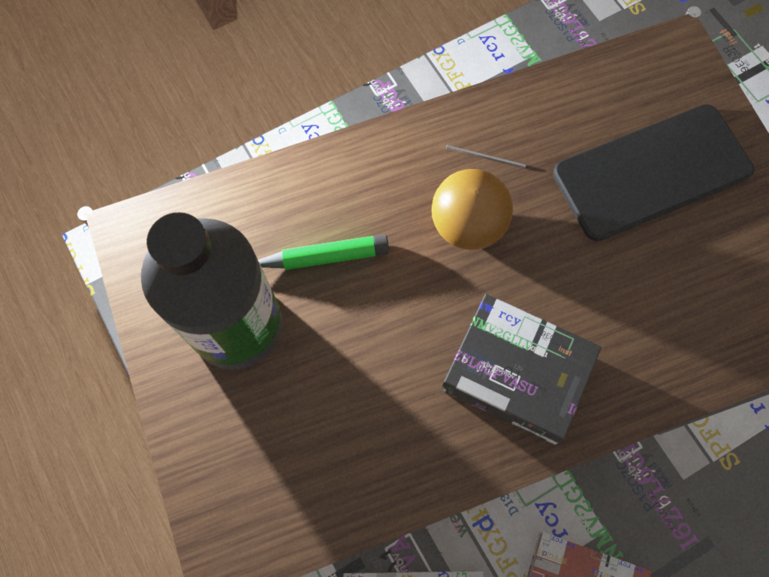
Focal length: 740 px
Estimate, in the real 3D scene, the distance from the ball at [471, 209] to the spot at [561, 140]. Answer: 12.6 centimetres
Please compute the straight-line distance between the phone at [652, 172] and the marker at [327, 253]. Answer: 25.0 centimetres
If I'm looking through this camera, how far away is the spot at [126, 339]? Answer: 52.3 centimetres
